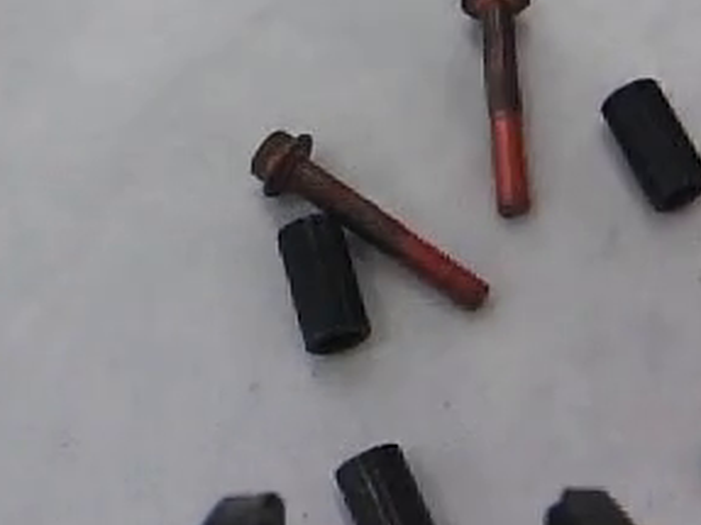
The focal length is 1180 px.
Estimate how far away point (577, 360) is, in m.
0.311
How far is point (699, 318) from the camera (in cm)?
31.4
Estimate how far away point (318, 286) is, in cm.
30.7
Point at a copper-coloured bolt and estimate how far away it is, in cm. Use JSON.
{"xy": [286, 167], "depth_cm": 32.3}
